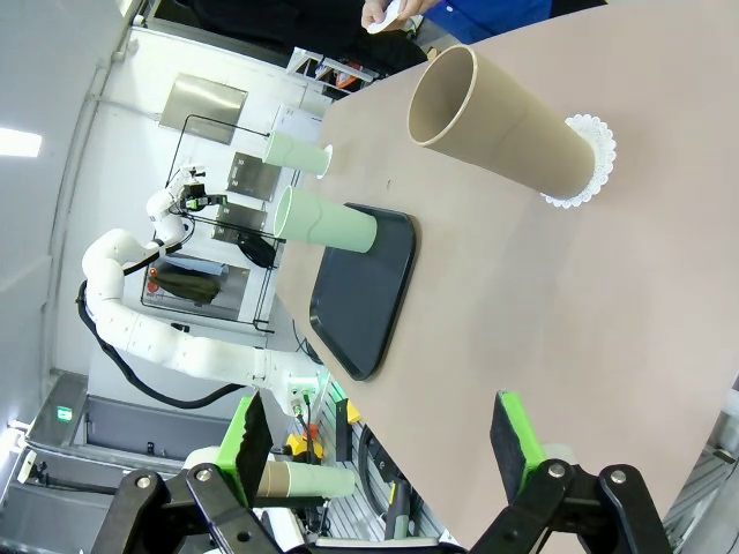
**Question:** the spot at x=351, y=344 vs the brown cup at pixel x=501, y=115, which is further away
(A) the brown cup at pixel x=501, y=115 (B) the spot at x=351, y=344
**Answer:** (B) the spot at x=351, y=344

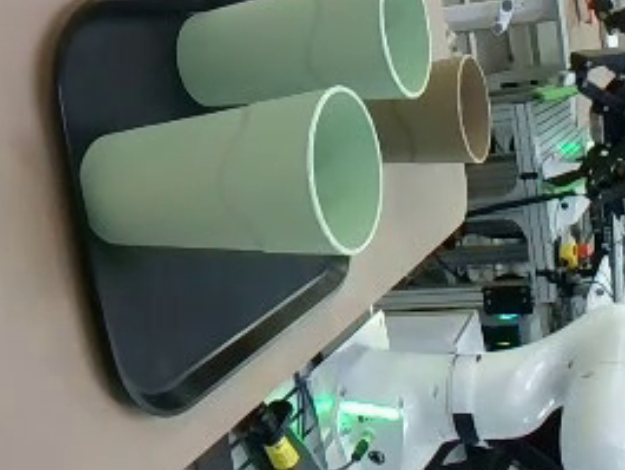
**Question:** the spot at x=376, y=464 vs the cups at pixel x=286, y=41, which is further away
(A) the cups at pixel x=286, y=41 (B) the spot at x=376, y=464
**Answer:** (B) the spot at x=376, y=464

